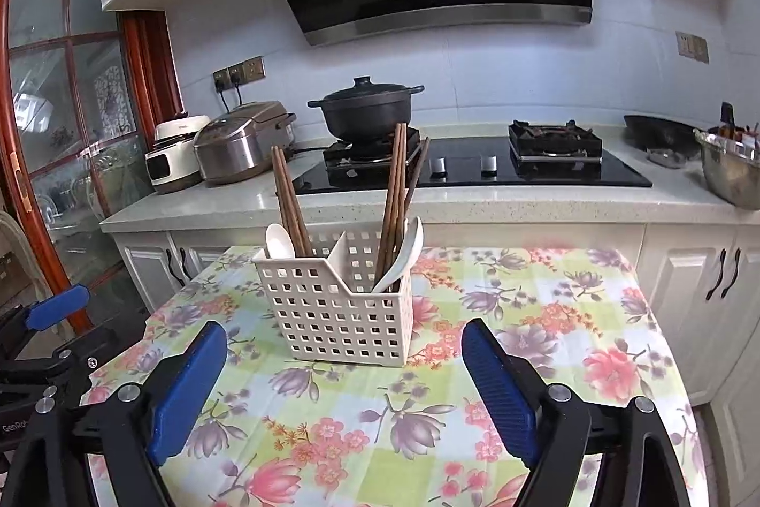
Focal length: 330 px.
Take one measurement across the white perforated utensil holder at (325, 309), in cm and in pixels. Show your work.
Actual size ≈ 15.9 cm
Opposite edges: (331, 224), (333, 361)
Size in pixels = sqrt((333 - 331)^2 + (361 - 224)^2) = 137 px
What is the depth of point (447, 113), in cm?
99.2
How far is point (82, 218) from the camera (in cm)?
106.4
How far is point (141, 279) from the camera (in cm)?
103.6
